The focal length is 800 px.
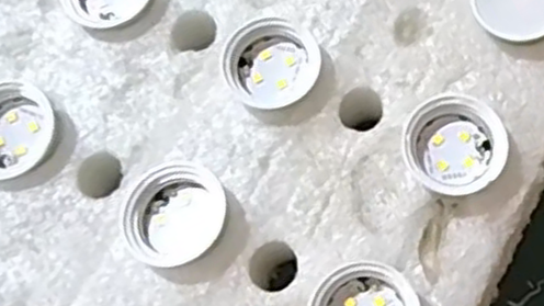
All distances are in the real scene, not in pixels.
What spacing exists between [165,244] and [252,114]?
0.173 feet

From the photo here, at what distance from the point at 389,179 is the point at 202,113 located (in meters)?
0.071

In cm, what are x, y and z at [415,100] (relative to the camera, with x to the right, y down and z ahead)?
(5.0, -1.8, 27.6)

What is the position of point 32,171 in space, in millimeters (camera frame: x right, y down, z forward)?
(-82, 6, 294)

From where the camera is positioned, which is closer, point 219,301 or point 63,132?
point 219,301

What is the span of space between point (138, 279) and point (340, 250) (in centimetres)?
6.7

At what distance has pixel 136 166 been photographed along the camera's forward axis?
289mm

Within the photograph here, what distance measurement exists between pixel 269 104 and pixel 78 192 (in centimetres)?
7.2

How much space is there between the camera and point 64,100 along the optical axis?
30.2cm

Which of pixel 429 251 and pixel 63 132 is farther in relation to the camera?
pixel 63 132

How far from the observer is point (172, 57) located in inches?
11.78

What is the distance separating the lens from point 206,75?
294 mm

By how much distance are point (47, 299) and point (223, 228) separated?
6.1 cm

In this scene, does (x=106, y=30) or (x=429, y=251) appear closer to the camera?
(x=429, y=251)

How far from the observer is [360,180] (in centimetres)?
27.1

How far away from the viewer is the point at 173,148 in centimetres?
28.7

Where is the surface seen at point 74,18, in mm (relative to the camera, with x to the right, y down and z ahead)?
(-73, -51, 311)

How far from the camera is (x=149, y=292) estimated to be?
0.273 metres

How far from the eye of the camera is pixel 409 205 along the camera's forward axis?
267 mm

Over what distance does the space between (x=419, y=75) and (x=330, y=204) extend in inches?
2.20

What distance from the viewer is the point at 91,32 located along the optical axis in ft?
1.011
